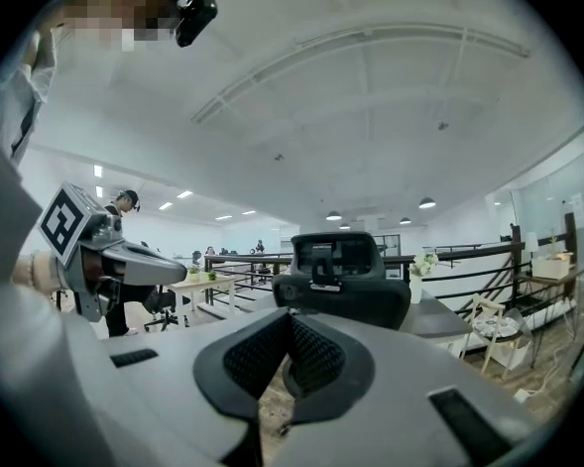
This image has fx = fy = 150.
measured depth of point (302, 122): 2.5 meters
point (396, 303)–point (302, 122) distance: 3.1 meters
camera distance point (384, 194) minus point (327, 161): 1.3 meters
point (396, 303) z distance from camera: 0.4 meters
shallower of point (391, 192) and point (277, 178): point (277, 178)
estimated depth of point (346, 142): 2.9 meters
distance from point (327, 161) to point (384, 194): 2.8 meters
